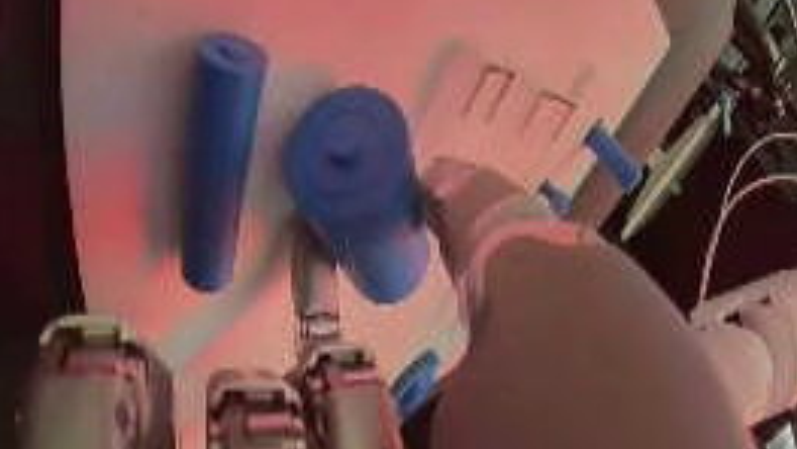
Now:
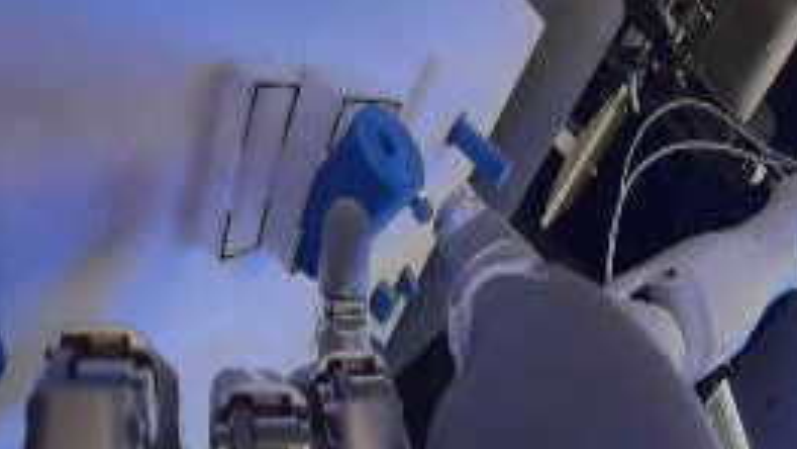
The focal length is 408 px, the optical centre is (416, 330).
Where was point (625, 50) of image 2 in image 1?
[724, 70]
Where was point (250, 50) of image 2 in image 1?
[474, 30]
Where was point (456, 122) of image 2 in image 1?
[593, 126]
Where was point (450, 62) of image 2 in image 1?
[600, 70]
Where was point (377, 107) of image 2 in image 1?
[561, 104]
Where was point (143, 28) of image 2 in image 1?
out of view
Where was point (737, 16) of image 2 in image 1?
out of view
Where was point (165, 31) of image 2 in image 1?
out of view
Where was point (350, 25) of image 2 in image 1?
[543, 25]
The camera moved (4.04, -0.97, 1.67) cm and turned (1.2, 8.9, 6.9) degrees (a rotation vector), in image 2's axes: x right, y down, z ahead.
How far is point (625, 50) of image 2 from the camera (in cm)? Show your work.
Match in image 1: (724, 70)
Lens distortion: too large to triangulate
Estimated depth ~ 64.1 cm
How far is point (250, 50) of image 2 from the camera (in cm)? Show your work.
Match in image 1: (474, 30)
Lens distortion: too large to triangulate
Estimated depth ~ 10.5 cm
